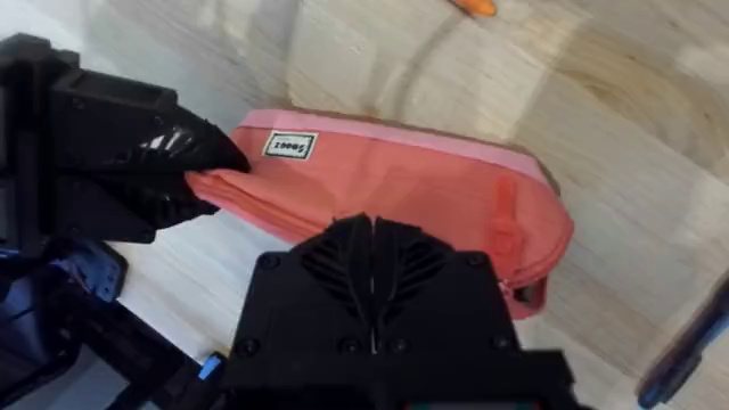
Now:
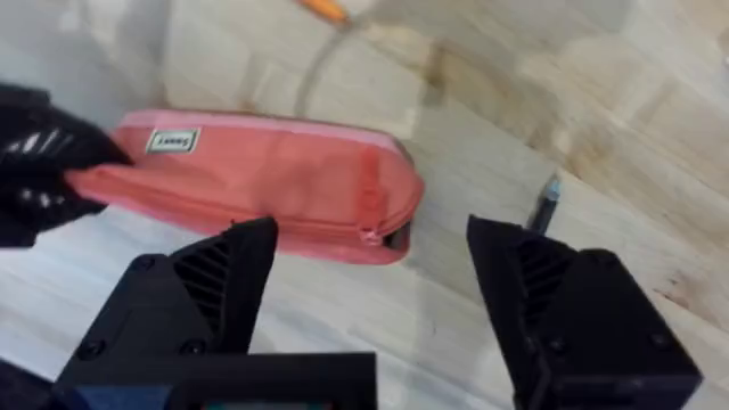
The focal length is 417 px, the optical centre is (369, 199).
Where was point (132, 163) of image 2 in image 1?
[247, 168]
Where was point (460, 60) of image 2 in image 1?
[646, 68]
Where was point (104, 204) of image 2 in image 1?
[217, 207]
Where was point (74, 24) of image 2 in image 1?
[210, 20]
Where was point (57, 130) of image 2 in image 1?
[180, 132]
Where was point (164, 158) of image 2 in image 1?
[279, 164]
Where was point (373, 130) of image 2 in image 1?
[512, 148]
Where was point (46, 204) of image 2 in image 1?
[165, 203]
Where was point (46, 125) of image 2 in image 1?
[169, 129]
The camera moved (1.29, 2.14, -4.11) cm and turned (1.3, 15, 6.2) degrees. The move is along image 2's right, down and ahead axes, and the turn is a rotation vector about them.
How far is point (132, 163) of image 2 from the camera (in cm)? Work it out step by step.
Same point in image 1: (247, 168)
Lens distortion: small
With the camera's turn undone = (247, 168) rotated by (-1.3, -15, -6.2) degrees = (113, 196)
Disparity in y = 196 - 163 = 33 px
Pixels from centre = 196 - 199 = -3 px
Depth = (focal length × move down - pixels from centre × move ahead) / disparity = (417 × 2.14 - (-3) × (-4.11)) / 33 = (892.38 - 12.33) / 33 = 880.05 / 33 = 26.7 cm
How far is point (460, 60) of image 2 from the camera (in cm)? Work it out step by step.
Same point in image 1: (646, 68)
Lens distortion: small
With the camera's turn undone = (646, 68) rotated by (-1.3, -15, -6.2) degrees = (496, 73)
Disparity in x = 496 - 460 = 36 px
Pixels from centre = 496 - 369 = 127 px
Depth = (focal length × move right - pixels from centre × move ahead) / disparity = (417 × 1.29 - 127 × (-4.11)) / 36 = (537.93 - (-521.97)) / 36 = 1059.9 / 36 = 29.4 cm
